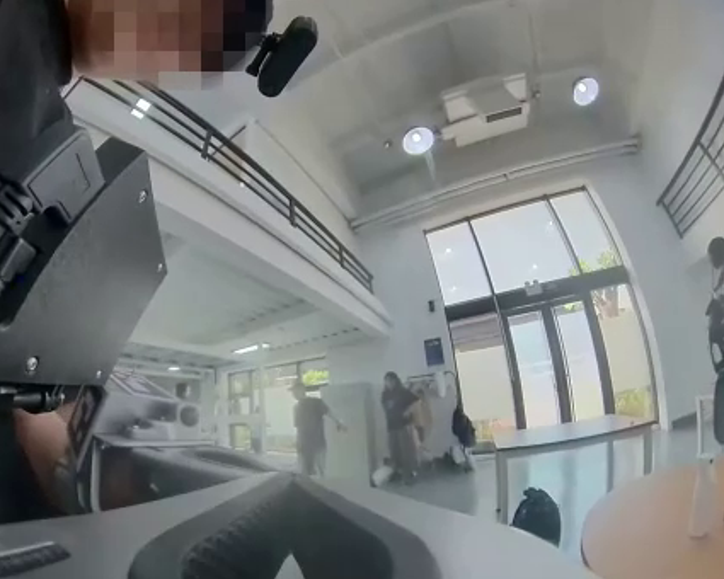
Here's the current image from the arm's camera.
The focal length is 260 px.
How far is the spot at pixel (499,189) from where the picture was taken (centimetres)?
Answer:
576.8 centimetres
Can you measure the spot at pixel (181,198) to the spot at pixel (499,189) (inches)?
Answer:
247.4 inches
